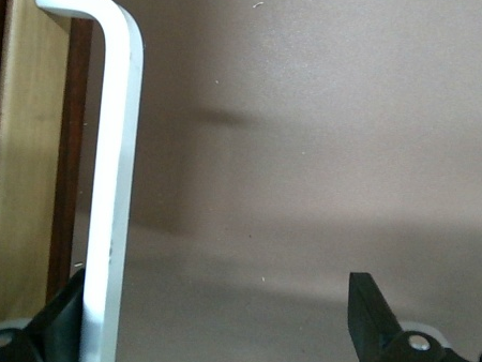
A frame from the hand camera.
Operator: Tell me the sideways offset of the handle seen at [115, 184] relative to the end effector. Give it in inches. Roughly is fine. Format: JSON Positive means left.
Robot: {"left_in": 1}
